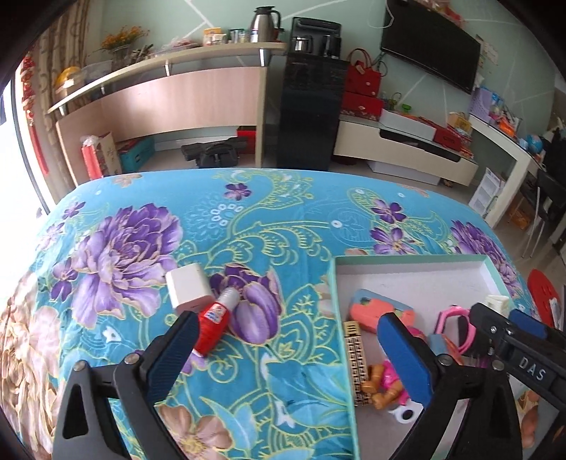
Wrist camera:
**how far away is the red glue bottle located at (216, 318) from the camera in this shot
Tell me briefly.**
About 0.182 m from the camera.

**how far away is the white adapter located at (186, 288) from the camera in this shot
Tell me briefly.**
About 0.191 m from the camera.

**how far away is the point at (469, 243) from the camera in this shot
Tell me briefly.**
About 0.304 m from the camera.

**how far away is the tray located at (334, 283) from the camera in this shot
Tell me briefly.**
About 0.205 m from the camera.

**how far away is the point at (298, 216) from the camera in this shot
Tell me briefly.**
About 0.301 m from the camera.

**how far away is the point at (195, 202) from the camera in this shot
Tell me briefly.**
About 0.305 m from the camera.

